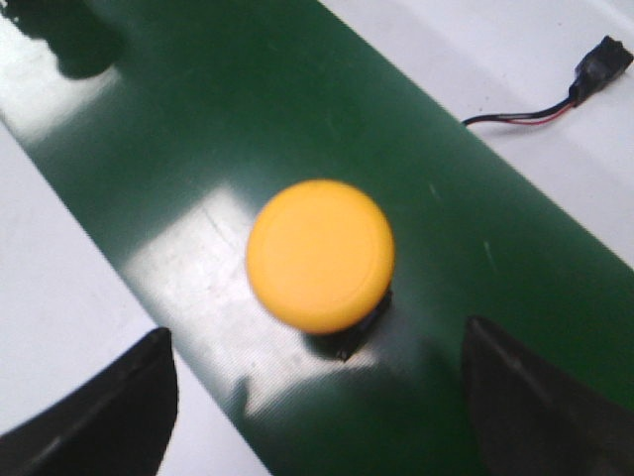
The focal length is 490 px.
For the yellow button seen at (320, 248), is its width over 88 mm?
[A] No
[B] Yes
[A]
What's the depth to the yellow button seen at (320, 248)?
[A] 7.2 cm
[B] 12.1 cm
[B]
